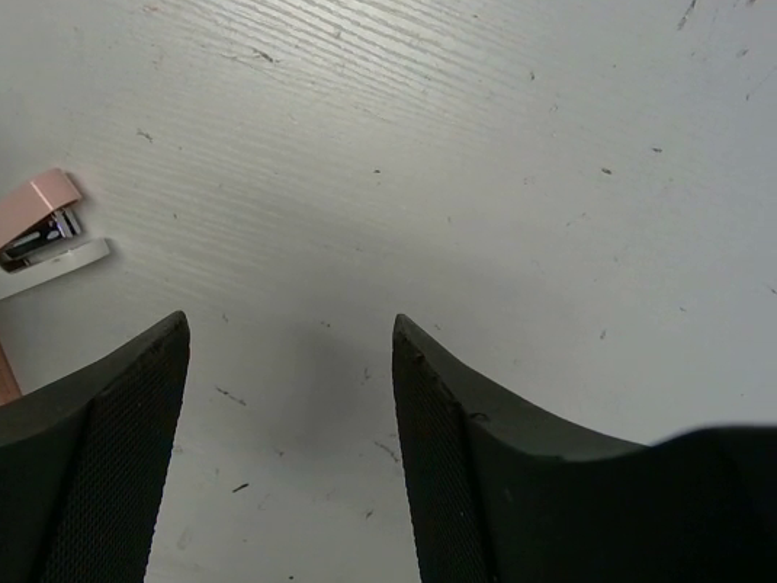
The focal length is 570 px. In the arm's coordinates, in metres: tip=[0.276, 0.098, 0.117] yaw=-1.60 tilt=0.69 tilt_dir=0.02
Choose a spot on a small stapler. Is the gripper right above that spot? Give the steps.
Small stapler: pixel (26, 240)
Spot straight below the gripper: (309, 252)
Error right in the image ≈ -0.117 m
Error up in the image ≈ 0.008 m
Image right, in the arm's axes = (cos(yaw), sin(yaw)) = (cos(-1.60), sin(-1.60)) = (-0.029, -1.000)
Image up, in the arm's axes = (-sin(yaw), cos(yaw)) = (1.000, -0.029)
Move = error right × image right + error up × image up = -0.117 × (-0.029, -1.000) + 0.008 × (1.000, -0.029) = (0.011, 0.117) m
Target = tip + move = (0.276, 0.098) + (0.011, 0.117) = (0.287, 0.215) m
Distance to move = √(0.011² + 0.117²) = 0.118 m
Lined up (within 0.02 m)? 0.118 ≥ 0.02, so no
